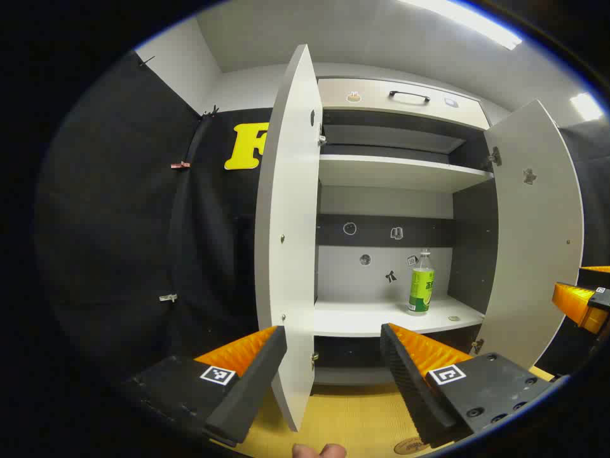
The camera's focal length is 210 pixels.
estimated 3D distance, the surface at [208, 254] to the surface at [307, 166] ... 78.6 centimetres
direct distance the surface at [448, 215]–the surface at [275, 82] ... 138.6 centimetres
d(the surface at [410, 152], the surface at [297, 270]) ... 68.0 centimetres
